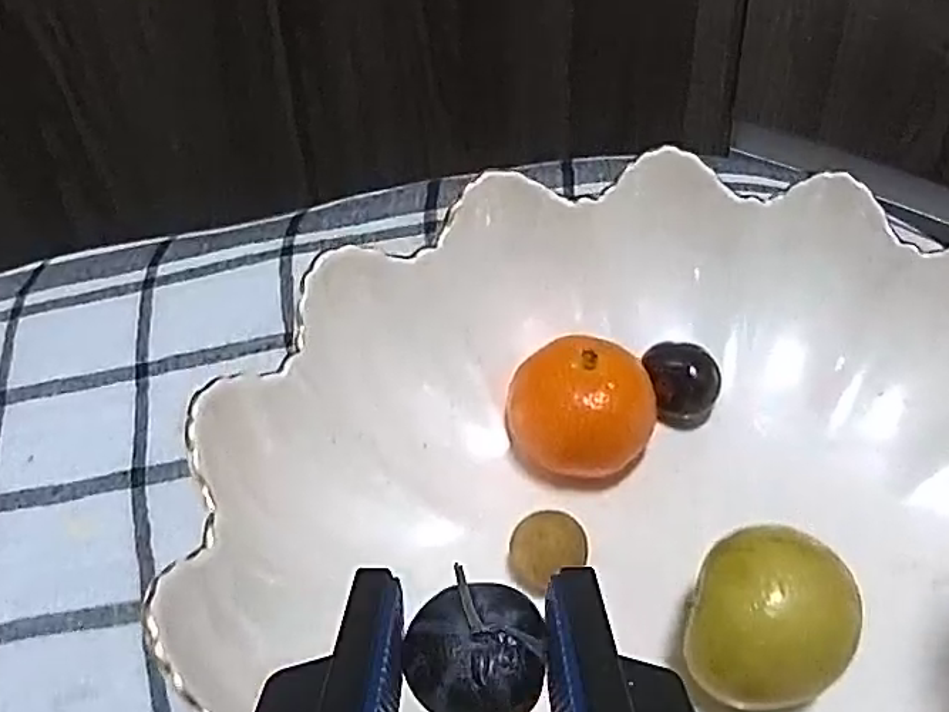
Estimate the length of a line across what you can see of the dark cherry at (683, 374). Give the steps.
Actual size ~ 2.8 cm
Edge pixels: (674, 342), (697, 424)
Size in the image = sqrt((697 - 674)**2 + (424 - 342)**2) = 85 px
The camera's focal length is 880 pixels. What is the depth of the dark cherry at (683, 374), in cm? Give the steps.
Distance = focal length * actual size / size in the image = 880 * 2.8 / 85 = 29.0 cm
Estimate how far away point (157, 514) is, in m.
0.28
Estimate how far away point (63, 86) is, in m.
0.52
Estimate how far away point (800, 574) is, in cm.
19.7
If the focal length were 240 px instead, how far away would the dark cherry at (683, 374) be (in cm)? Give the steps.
Distance = focal length * actual size / size in the image = 240 * 2.8 / 85 = 7.9 cm
